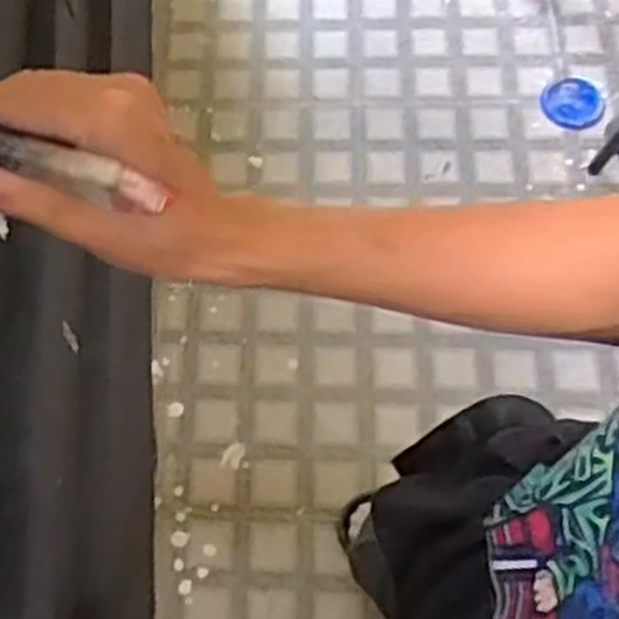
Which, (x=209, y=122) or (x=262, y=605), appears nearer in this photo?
(x=262, y=605)

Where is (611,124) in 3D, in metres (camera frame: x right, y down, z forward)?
(0.582, -0.361, 1.824)

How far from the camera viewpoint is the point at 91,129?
391 mm

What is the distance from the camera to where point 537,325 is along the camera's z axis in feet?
1.51

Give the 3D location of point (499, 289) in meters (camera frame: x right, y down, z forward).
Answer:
(0.090, -0.010, 0.452)

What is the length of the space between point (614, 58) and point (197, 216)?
5.580ft

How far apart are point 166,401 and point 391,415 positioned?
37.7 cm

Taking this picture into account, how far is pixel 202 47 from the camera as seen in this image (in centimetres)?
177.6

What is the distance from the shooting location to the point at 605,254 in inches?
17.52

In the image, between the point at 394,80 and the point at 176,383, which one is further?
the point at 394,80

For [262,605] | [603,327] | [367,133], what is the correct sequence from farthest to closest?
[367,133] → [262,605] → [603,327]

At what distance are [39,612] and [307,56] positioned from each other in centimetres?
136.4

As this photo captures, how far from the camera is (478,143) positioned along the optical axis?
5.889ft

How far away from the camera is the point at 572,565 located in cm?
36.9

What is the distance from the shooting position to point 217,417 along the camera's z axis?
154.0 cm

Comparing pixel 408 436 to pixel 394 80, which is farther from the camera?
pixel 394 80

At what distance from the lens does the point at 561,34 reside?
1.92 m

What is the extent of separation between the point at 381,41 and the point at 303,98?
0.23m

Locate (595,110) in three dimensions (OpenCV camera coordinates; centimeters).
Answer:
(55.9, -39.4, 184.7)

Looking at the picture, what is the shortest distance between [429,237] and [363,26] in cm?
153.8

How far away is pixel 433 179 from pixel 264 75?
0.40 meters

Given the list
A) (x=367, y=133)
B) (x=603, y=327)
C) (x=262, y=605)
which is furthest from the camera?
(x=367, y=133)

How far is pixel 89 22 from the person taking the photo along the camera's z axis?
3.248 feet
